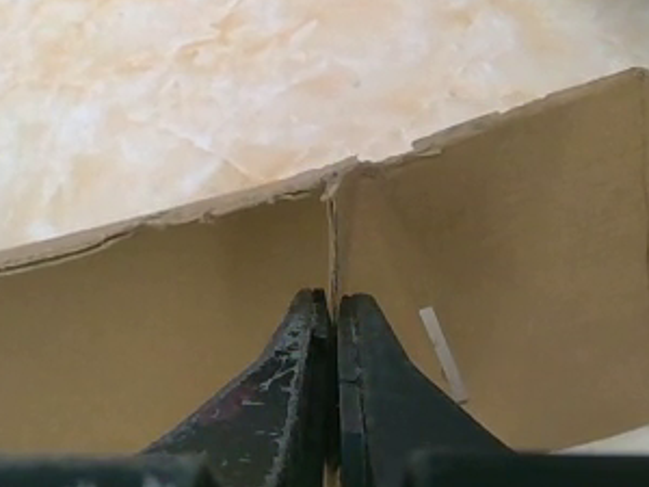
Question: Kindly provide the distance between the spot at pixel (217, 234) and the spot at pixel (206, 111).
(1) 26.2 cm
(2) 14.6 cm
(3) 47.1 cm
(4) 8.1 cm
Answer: (1) 26.2 cm

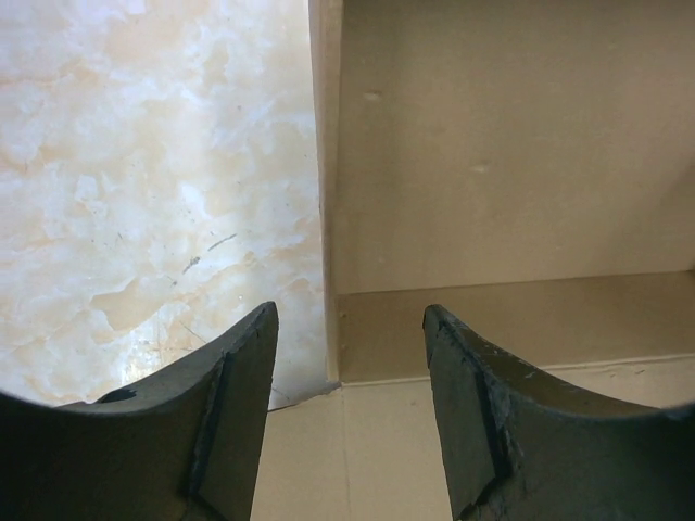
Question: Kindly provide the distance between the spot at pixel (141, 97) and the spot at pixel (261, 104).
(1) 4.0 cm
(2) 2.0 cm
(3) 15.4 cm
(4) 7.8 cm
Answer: (4) 7.8 cm

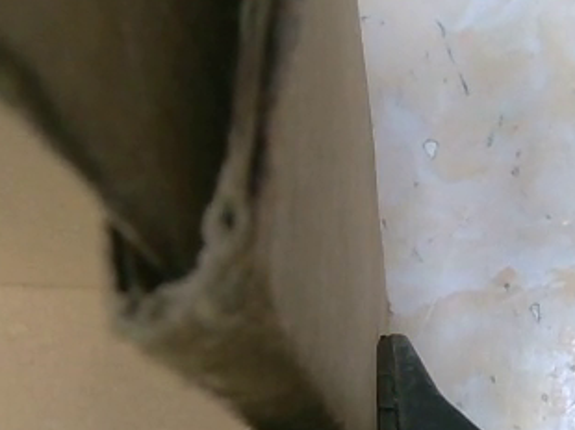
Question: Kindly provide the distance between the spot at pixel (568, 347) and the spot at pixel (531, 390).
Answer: 1.6 cm

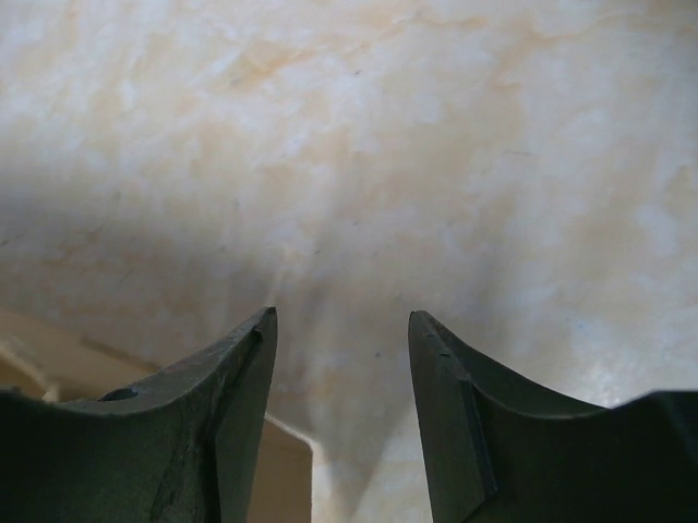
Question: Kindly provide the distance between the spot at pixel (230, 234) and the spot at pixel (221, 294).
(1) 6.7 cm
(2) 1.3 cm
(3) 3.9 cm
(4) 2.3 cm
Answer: (3) 3.9 cm

